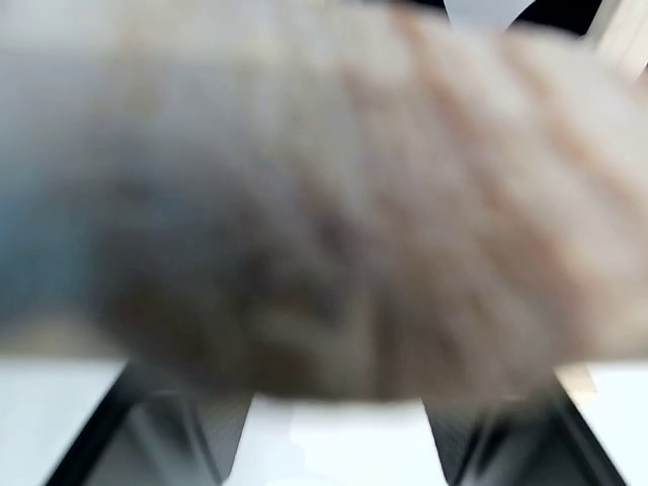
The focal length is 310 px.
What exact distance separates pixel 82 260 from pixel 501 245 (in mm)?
108

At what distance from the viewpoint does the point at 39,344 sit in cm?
7.6

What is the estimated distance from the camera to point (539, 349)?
6.9cm

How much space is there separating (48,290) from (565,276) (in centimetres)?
12.8

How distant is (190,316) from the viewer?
6.9 cm

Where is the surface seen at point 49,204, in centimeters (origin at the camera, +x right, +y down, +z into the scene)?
(-7.2, -1.3, 7.9)

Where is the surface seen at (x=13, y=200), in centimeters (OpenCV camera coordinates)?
(-8.1, -1.4, 7.8)

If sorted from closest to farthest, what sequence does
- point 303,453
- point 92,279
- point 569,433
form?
point 569,433, point 92,279, point 303,453

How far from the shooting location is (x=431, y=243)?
0.084m

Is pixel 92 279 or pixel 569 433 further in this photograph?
pixel 92 279

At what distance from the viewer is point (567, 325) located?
0.075 meters

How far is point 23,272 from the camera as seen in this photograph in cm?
7.1

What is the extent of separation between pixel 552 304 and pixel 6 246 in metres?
0.134

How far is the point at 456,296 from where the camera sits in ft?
0.249

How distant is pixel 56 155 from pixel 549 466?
135 mm

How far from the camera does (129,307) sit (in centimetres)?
6.9

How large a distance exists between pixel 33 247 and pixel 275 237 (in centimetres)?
5.7

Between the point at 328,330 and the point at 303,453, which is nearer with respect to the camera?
the point at 328,330

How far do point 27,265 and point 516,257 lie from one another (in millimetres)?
123

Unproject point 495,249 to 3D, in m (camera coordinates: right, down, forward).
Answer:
(0.046, -0.002, 0.085)

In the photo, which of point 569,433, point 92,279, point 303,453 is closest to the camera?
point 569,433

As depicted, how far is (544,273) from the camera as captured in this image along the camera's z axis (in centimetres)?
8.3

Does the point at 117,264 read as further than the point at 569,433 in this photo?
Yes
